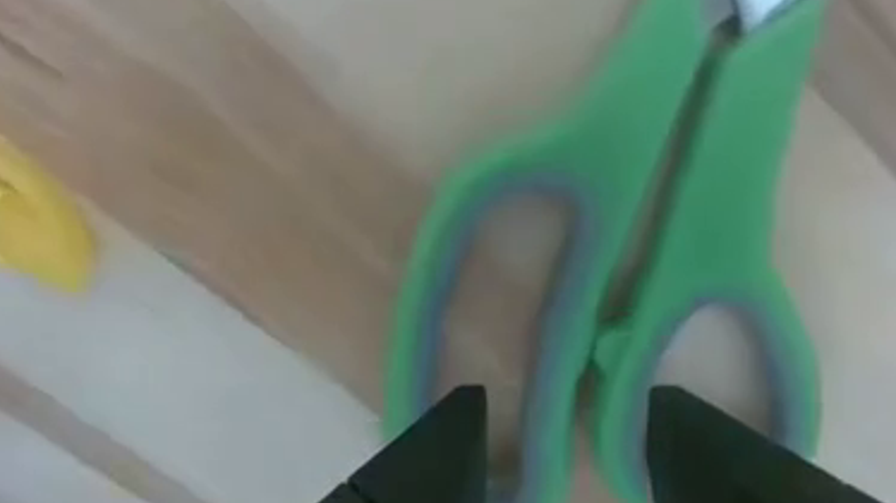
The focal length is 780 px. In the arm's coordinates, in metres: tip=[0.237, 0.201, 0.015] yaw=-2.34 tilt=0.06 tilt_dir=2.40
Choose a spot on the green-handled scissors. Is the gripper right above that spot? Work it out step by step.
Green-handled scissors: pixel (705, 211)
Spot straight below the gripper: (556, 329)
Gap right in the image ≈ 0.024 m
Gap up in the image ≈ 0.020 m
Image right, in the arm's axes = (cos(yaw), sin(yaw)) = (cos(-2.34), sin(-2.34)) = (-0.696, -0.718)
Image up, in the arm's axes = (-sin(yaw), cos(yaw)) = (0.718, -0.696)
Move = gap right × image right + gap up × image up = 0.024 × (-0.696, -0.718) + 0.020 × (0.718, -0.696) = (-0.002, -0.031) m
Target = tip + move = (0.237, 0.201) + (-0.002, -0.031) = (0.235, 0.170) m
Distance to move = √((-0.002)² + (-0.031)²) = 0.031 m
Lined up (within 0.02 m)? 0.031 ≥ 0.02, so no
